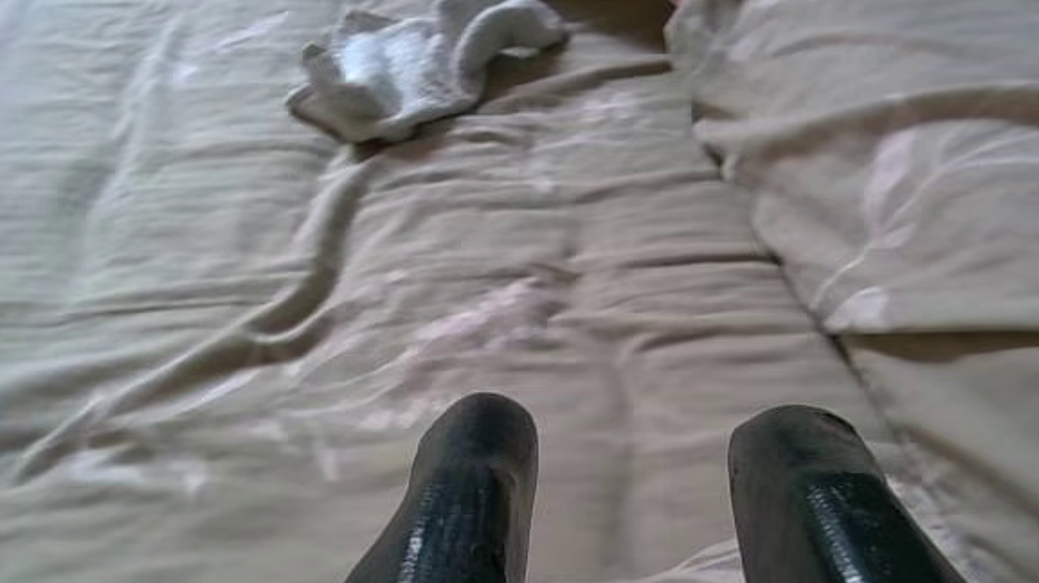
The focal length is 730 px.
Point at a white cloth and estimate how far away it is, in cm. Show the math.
Position in the image: (425, 49)
Opposite edges: (292, 113), (543, 2)
Apparent size = √((543 − 292)² + (113 − 2)²) = 274 px
Real size ≈ 21.8 cm
Depth = focal length × real size ÷ apparent size = 730 × 21.8 ÷ 274 = 58.1 cm
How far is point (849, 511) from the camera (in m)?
0.070
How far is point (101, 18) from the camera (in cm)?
61.1
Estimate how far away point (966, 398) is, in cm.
27.5
